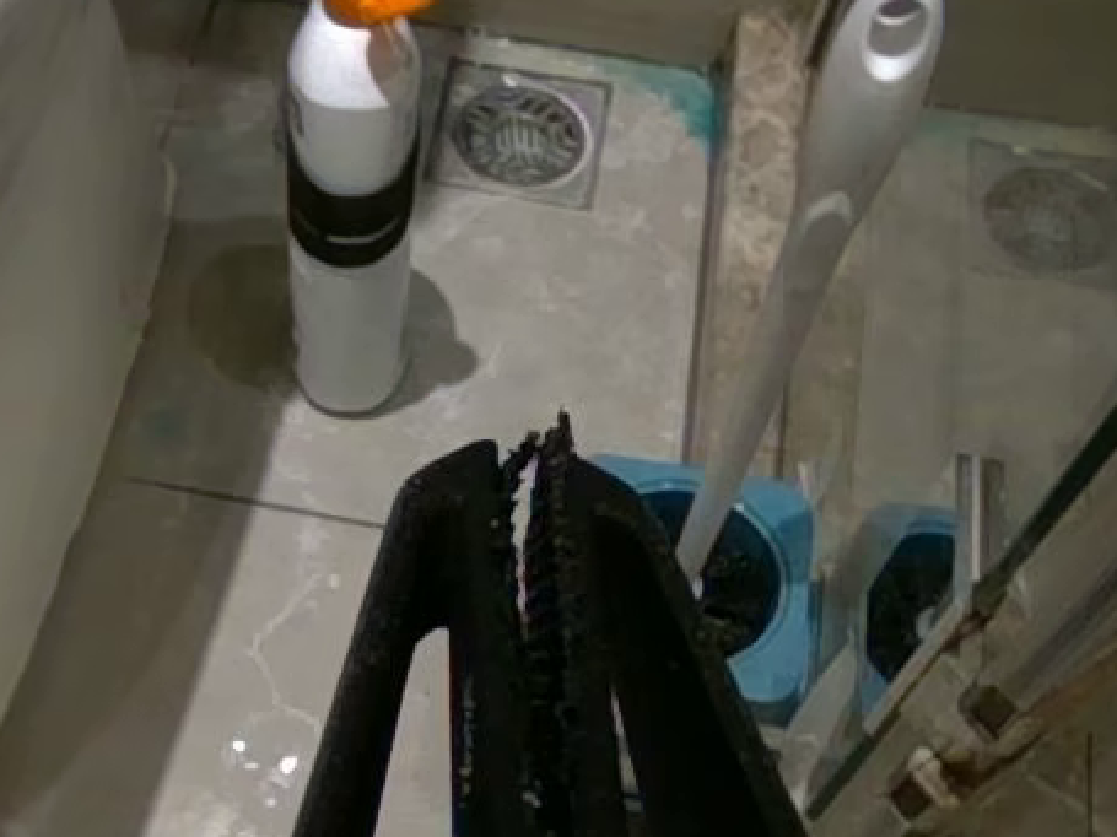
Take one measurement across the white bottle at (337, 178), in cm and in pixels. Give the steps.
Real size ≈ 5.7 cm
Endpoints: (289, 175), (413, 185)
Apparent size = √((413 − 289)² + (185 − 175)²) = 124 px
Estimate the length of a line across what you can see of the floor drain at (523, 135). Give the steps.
Real size ≈ 8.3 cm
Endpoints: (454, 113), (582, 155)
Apparent size = √((582 − 454)² + (155 − 113)²) = 135 px
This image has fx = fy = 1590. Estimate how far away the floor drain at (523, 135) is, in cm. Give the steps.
Depth = focal length × real size ÷ apparent size = 1590 × 8.3 ÷ 135 = 97.8 cm
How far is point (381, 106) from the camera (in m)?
0.672
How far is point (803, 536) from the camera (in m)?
0.630
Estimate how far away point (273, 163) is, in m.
0.943
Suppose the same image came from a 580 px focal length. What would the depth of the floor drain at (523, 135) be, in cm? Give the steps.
Depth = focal length × real size ÷ apparent size = 580 × 8.3 ÷ 135 = 35.7 cm
